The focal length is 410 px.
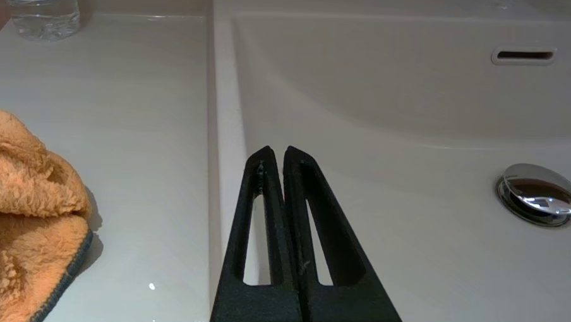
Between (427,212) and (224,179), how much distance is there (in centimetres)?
20.5

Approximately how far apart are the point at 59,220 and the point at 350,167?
0.244m

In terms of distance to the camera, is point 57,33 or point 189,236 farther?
point 57,33

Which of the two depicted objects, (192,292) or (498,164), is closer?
(192,292)

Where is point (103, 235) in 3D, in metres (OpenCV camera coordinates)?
(-0.116, 0.047, 0.248)

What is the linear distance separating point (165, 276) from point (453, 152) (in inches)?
11.96

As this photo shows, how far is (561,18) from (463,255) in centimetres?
28.3

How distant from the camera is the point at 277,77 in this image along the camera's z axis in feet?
1.358

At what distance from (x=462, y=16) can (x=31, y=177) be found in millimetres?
403

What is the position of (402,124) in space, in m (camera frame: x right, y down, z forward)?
(0.119, -0.037, 0.442)

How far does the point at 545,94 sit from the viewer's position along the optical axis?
46.3 centimetres

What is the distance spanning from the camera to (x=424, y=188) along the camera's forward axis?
0.365m

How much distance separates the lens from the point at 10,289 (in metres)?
0.186

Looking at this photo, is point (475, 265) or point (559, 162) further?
point (559, 162)

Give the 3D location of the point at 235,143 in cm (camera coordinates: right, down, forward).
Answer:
(-2.7, -0.9, 22.3)

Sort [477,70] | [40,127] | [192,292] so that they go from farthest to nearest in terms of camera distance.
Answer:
[477,70], [40,127], [192,292]

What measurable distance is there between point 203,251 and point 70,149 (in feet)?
0.473

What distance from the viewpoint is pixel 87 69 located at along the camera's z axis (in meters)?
0.395

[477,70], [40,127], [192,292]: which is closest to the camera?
[192,292]

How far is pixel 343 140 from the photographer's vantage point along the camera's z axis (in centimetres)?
40.5

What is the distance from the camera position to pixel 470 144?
0.428 metres

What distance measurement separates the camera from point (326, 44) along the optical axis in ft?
1.348

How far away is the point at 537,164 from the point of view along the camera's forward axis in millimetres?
412
